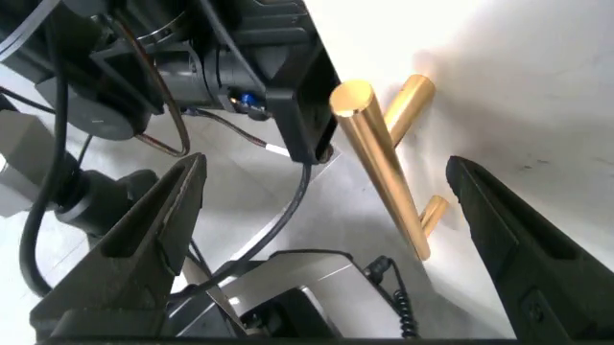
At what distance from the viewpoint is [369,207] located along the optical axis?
0.83 metres

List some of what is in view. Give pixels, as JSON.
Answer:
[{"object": "gold bar handle", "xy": [384, 163]}]

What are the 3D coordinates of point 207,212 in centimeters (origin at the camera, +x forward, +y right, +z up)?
(74.5, -23.3, -9.6)

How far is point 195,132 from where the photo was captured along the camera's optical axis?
61.5 cm

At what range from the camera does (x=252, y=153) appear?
710 mm

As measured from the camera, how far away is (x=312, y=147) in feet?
0.71

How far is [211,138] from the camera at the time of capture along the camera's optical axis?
63.5 centimetres

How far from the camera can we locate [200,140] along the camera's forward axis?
62.9 centimetres

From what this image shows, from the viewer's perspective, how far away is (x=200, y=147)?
641mm

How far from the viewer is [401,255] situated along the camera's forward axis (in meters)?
0.74
